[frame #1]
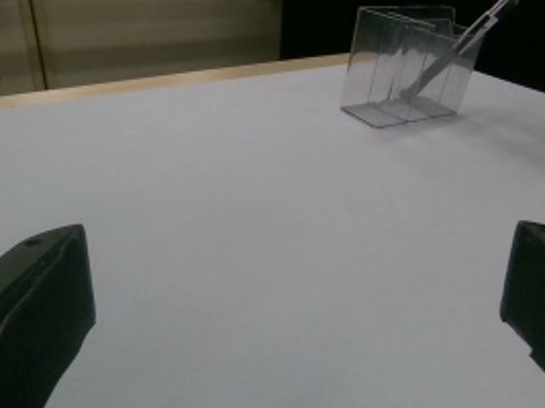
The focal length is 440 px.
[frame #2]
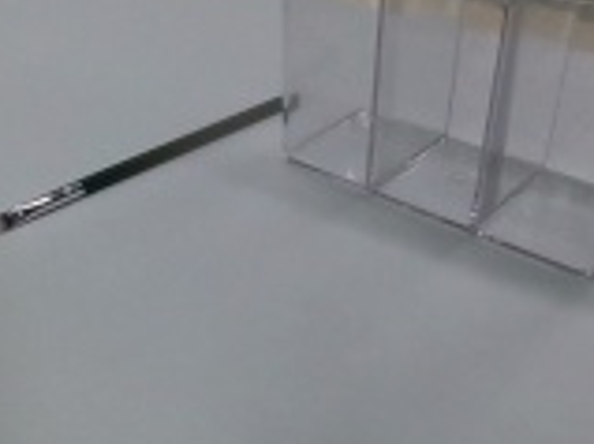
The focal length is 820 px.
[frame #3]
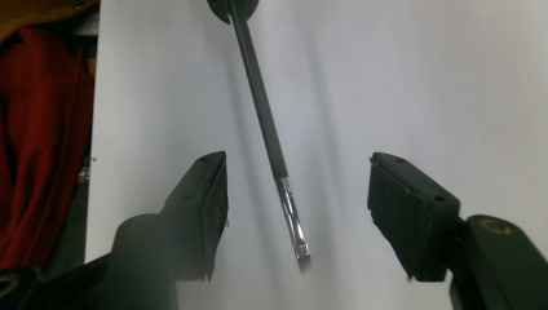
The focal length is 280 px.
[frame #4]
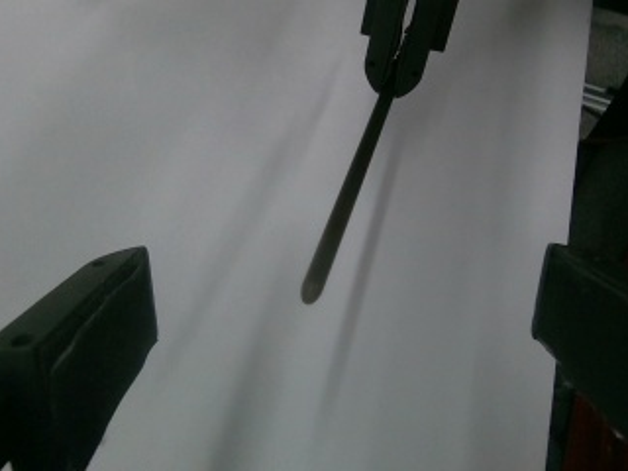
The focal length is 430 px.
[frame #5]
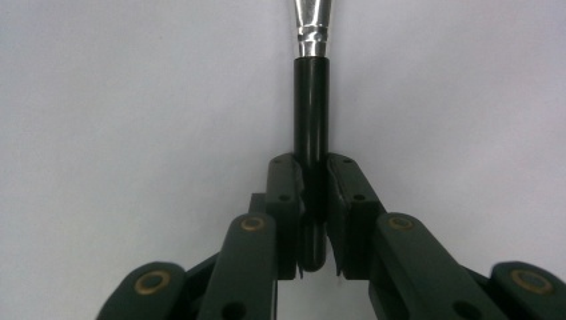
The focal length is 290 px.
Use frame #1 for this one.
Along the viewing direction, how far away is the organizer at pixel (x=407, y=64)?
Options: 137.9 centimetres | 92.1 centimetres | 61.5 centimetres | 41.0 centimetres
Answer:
41.0 centimetres
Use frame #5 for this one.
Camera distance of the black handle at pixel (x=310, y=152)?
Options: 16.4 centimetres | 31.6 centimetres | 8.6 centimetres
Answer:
8.6 centimetres
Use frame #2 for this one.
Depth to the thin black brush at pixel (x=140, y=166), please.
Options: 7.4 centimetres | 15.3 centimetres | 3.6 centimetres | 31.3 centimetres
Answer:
31.3 centimetres
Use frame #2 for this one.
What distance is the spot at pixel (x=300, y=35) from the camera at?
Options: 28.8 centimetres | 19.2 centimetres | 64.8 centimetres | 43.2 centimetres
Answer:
28.8 centimetres
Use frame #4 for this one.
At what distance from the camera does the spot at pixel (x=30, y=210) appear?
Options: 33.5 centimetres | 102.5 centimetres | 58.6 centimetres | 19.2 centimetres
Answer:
19.2 centimetres
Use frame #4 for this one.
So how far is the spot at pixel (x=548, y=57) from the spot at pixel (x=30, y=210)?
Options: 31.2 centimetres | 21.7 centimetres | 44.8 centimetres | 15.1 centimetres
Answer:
31.2 centimetres
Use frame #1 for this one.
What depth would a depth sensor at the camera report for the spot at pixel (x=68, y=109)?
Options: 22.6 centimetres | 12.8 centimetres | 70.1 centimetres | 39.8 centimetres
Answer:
39.8 centimetres
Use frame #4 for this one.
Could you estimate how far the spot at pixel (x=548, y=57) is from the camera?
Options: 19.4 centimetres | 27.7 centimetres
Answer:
27.7 centimetres
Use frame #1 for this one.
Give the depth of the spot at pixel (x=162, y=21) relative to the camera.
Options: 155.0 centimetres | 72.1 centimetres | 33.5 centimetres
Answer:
155.0 centimetres
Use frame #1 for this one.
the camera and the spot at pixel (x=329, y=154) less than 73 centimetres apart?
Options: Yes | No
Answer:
Yes
